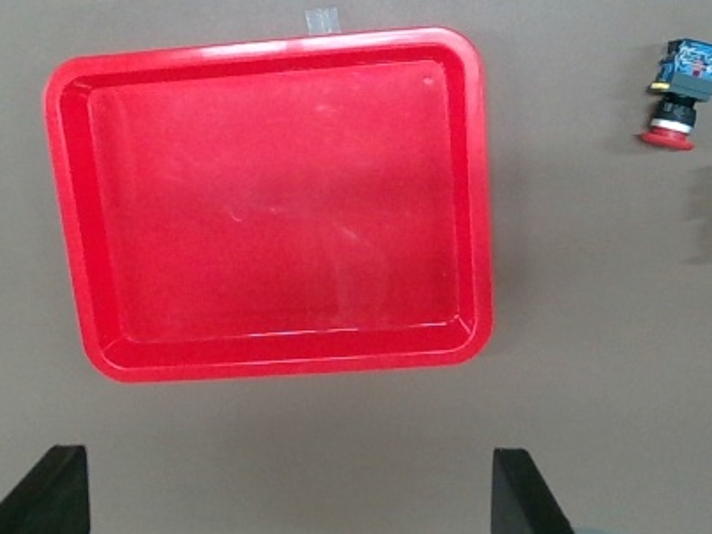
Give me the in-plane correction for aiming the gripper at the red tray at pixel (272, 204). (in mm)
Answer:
left: 41 mm / up: 28 mm
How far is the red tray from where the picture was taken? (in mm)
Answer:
about 553 mm
